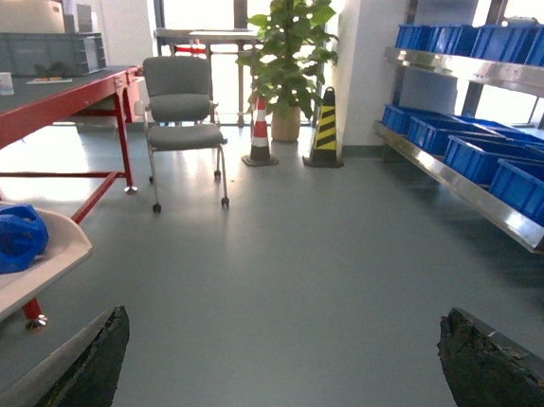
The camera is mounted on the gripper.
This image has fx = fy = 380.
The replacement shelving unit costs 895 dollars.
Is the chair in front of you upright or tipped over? Upright
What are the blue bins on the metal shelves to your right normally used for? They are normally used for storing and sorting items.
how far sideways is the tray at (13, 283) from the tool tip 18 cm to the left
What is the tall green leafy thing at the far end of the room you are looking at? A potted plant
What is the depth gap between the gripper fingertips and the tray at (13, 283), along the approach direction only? 13 cm
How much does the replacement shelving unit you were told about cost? The replacement shelving unit costs 895 dollars.
